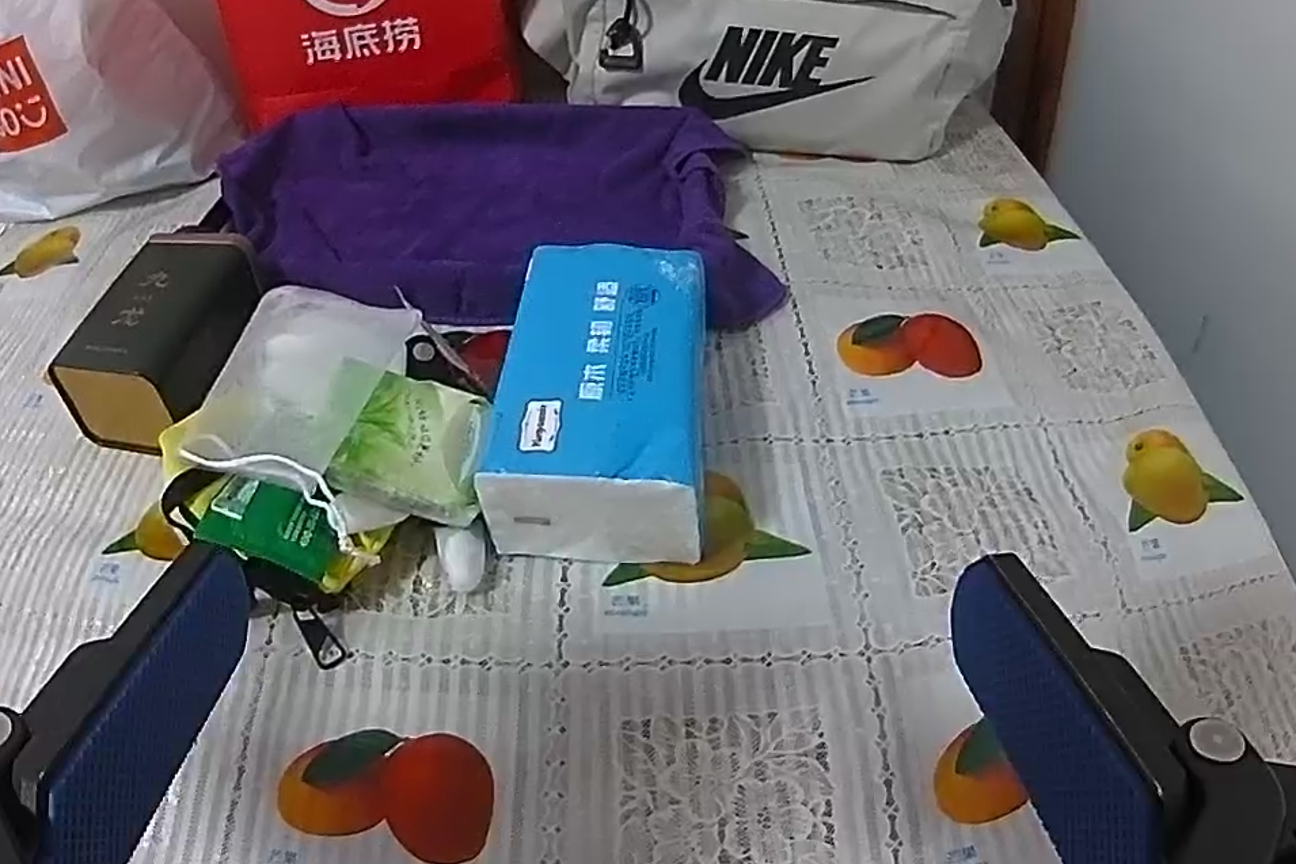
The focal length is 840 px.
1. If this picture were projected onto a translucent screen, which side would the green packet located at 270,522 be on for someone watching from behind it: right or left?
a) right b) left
a)
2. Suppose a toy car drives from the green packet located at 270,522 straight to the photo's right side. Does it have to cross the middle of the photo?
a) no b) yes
b)
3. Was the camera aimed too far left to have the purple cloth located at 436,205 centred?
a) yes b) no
b)
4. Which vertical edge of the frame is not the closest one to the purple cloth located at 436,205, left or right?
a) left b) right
b)
